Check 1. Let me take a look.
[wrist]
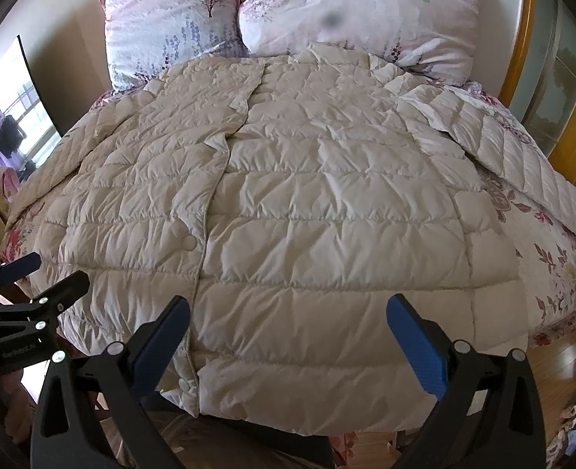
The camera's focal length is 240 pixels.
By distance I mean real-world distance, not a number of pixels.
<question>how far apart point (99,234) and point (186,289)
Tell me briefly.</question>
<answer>About 11.6 cm, straight-line.</answer>
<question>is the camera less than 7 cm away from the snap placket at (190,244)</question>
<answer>No</answer>
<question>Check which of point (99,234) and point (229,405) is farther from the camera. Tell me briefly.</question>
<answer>The more distant is point (99,234).</answer>
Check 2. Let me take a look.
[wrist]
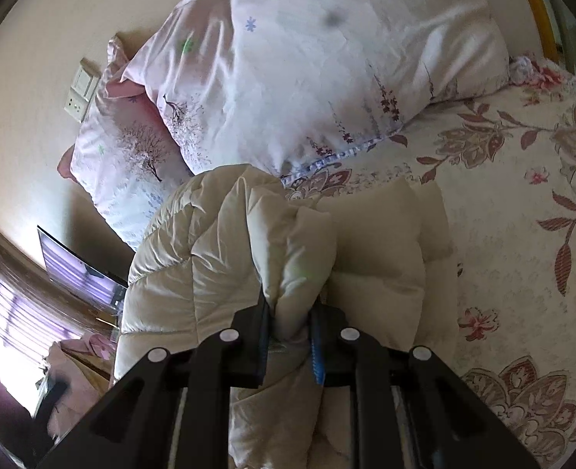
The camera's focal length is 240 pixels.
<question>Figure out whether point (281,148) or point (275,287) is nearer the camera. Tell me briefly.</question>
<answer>Point (275,287).</answer>
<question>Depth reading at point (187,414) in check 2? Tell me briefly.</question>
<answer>Approximately 4.4 cm.</answer>
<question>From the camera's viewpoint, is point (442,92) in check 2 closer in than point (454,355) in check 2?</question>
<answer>No</answer>
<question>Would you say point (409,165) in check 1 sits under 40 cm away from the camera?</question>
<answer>Yes</answer>
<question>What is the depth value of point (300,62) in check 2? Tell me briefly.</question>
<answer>I'd estimate 19.5 cm.</answer>
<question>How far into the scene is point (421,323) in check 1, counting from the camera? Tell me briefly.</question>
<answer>Roughly 7.9 cm from the viewpoint.</answer>
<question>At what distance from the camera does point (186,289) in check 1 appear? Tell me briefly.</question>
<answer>13.4 cm, roughly.</answer>
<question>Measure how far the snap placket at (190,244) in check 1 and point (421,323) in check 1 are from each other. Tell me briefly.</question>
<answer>approx 14.3 cm</answer>
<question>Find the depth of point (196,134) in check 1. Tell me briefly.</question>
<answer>Roughly 22.1 cm from the viewpoint.</answer>
